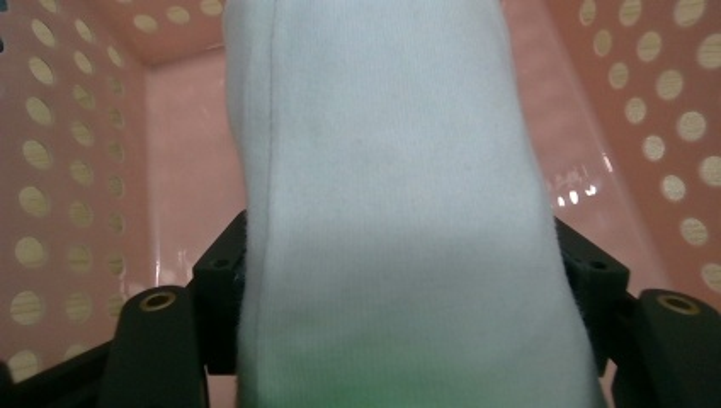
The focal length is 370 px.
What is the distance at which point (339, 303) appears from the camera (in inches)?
2.58

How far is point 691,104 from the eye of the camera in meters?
0.111

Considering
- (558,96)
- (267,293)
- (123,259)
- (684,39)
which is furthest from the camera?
(558,96)

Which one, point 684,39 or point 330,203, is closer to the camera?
point 330,203

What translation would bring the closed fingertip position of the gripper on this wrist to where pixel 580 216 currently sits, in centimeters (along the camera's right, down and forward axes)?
(7.6, -0.3, 3.0)

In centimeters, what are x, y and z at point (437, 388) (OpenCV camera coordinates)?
(1.3, 3.2, 6.4)

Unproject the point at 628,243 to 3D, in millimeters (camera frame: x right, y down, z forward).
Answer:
(101, 15, 139)

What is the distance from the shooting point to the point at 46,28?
0.124m

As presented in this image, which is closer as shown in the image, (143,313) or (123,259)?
(143,313)

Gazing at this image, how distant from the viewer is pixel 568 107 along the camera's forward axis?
0.514 feet

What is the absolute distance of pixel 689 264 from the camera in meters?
0.122

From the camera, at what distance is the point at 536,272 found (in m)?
0.068

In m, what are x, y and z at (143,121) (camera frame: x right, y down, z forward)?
(-0.099, -0.038, 0.168)

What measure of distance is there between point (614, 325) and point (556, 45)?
0.453 feet

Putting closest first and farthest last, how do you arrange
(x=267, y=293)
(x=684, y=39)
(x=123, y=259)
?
(x=267, y=293) → (x=684, y=39) → (x=123, y=259)

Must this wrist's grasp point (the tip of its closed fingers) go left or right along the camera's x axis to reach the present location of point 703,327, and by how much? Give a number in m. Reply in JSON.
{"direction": "right", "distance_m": 0.048}

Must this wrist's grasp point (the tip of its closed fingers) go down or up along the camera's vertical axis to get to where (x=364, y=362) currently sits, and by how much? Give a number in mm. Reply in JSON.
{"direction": "down", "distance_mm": 20}

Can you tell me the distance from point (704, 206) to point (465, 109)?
95 millimetres

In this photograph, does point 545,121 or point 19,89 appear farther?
point 545,121

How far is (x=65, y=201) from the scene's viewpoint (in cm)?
11.6

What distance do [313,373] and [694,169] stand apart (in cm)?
12.9

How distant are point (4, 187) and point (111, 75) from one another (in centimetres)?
7.3

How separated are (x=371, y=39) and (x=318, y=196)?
35mm

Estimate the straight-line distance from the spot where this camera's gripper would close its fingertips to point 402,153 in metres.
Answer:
0.046

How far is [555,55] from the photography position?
0.164m

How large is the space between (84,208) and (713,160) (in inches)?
7.78

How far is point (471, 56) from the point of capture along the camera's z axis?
7.8 cm
